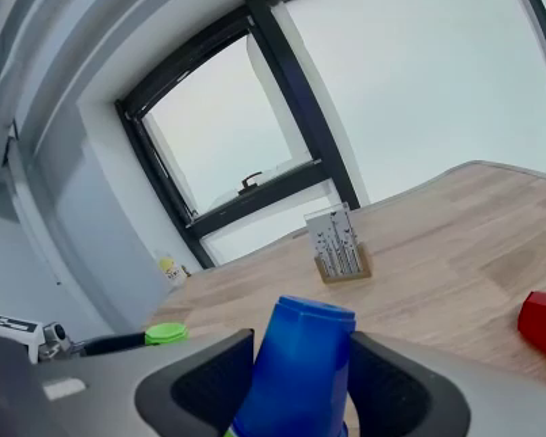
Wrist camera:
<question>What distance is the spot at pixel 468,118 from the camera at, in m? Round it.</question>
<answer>It's about 0.69 m away.</answer>
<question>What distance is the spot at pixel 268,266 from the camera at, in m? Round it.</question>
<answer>It's about 0.60 m away.</answer>
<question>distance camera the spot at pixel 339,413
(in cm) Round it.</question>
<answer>Estimated at 8 cm.</answer>
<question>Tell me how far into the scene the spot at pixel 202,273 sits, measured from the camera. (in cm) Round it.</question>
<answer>88 cm from the camera.</answer>
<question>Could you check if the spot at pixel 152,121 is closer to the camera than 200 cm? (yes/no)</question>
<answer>yes</answer>
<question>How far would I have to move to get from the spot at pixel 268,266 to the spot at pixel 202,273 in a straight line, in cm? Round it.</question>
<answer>~42 cm</answer>
